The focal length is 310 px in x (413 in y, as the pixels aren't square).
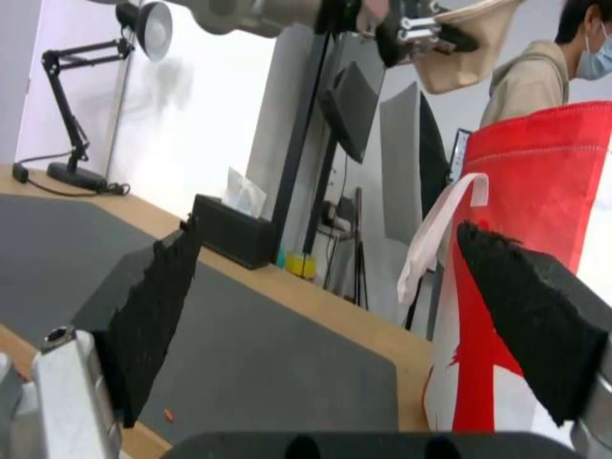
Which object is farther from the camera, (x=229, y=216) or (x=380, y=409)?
(x=229, y=216)

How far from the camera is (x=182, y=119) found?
1.053m

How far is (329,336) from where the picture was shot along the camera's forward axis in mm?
589

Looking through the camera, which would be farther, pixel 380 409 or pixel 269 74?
pixel 269 74

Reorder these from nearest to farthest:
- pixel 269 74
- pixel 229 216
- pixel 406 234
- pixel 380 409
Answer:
pixel 380 409 → pixel 229 216 → pixel 269 74 → pixel 406 234

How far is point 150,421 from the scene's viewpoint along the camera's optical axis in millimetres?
280

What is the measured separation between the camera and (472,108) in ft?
9.474

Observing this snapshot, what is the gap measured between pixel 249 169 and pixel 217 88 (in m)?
0.227

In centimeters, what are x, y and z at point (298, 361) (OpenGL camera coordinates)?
(-1.2, -14.7, -46.9)

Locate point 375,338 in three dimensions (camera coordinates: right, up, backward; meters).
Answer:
(0.151, -0.176, -0.680)

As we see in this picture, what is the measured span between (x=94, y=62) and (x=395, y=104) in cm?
154.3

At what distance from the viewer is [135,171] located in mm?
1108

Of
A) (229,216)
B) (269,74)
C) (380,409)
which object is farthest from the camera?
(269,74)

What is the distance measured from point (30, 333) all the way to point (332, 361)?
0.387 metres

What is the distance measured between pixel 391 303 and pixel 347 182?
3.434ft

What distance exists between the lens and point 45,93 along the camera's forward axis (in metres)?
1.151

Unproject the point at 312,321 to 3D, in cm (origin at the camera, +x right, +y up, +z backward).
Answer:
(1.1, -13.4, -62.0)

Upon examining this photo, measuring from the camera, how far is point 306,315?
652mm

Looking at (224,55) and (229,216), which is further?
(224,55)

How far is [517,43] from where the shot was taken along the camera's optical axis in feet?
9.102

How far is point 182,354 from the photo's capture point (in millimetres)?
380

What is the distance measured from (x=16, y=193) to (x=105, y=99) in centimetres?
54.4

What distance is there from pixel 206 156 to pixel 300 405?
0.806 metres
